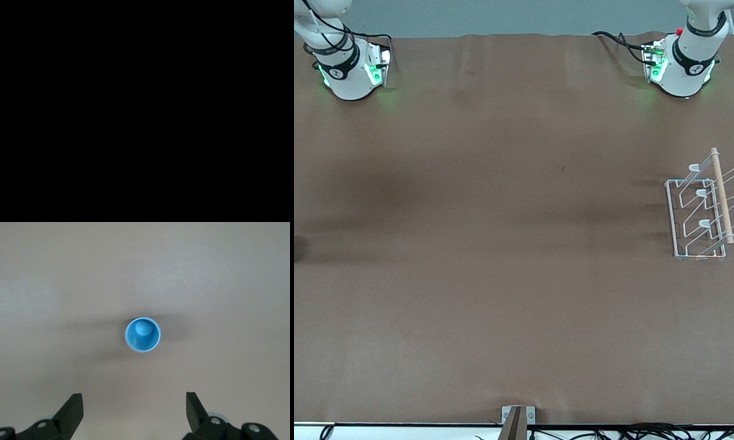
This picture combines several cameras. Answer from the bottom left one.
How much distance separates the camera from the spot at pixel <214, 346> (cm)? Roughly is fine. Leave out the unit.
Answer: 51
Please give distance of the spot at pixel <48, 395> from the spot at pixel <230, 426>. Give it in cm. Roughly is fine. Leave out the unit.
Answer: 59
What distance separates the cup @ <143, 335> from the camera (cm)? Roughly is fine. Leave out the unit.
Answer: 50
